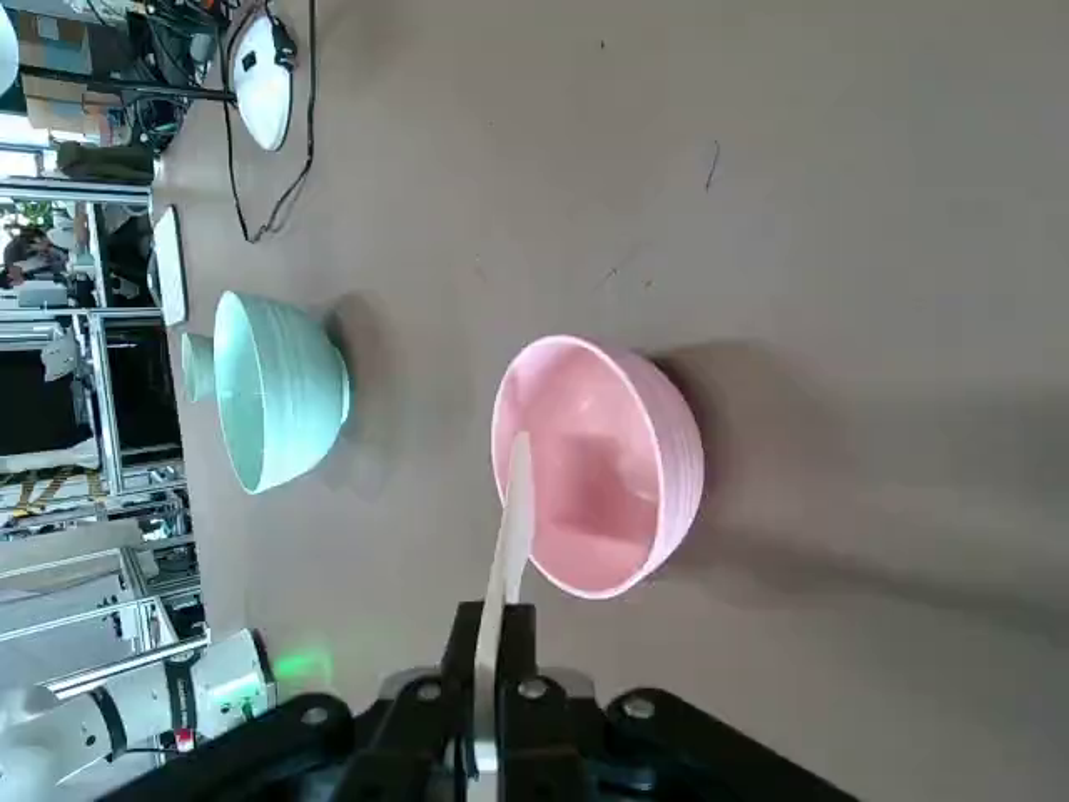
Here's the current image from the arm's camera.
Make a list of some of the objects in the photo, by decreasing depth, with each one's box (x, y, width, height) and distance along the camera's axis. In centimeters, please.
- white oval device: [231, 15, 61, 135]; 69.0 cm
- mint green bowl: [214, 291, 137, 204]; 56.3 cm
- pink bowl: [491, 336, 212, 262]; 32.6 cm

